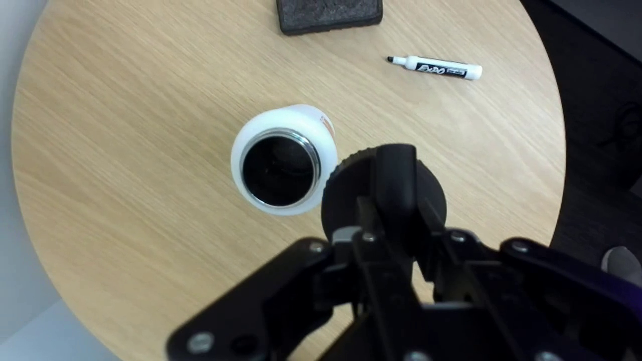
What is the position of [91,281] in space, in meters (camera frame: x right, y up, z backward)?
(-0.349, -0.149, -0.551)

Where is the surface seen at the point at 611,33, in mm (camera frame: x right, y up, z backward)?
(354, 183, -454)

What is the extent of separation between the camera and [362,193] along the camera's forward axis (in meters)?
0.197

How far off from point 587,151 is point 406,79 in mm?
1118

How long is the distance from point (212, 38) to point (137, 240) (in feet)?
1.001

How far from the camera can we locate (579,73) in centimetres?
120.6

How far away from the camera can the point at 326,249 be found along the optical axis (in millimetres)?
119

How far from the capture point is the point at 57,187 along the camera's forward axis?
0.519 metres

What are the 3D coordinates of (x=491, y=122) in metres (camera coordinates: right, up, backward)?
(0.223, 0.079, -0.489)

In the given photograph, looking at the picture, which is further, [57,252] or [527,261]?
[57,252]

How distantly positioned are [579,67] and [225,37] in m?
1.222

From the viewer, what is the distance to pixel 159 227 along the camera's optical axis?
53.2 cm

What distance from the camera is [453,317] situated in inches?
3.61

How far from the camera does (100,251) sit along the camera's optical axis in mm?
541

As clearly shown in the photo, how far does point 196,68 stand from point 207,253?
0.261 meters

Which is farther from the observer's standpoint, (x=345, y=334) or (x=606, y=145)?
(x=606, y=145)

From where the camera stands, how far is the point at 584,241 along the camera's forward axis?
4.383 feet

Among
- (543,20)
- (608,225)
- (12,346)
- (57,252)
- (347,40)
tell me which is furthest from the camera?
(608,225)

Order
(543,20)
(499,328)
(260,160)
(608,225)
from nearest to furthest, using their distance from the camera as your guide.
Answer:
(499,328), (260,160), (543,20), (608,225)

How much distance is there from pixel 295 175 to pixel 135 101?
0.327 meters

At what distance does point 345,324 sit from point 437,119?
1.084ft

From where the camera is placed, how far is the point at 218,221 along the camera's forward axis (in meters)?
0.528

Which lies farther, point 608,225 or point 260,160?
point 608,225
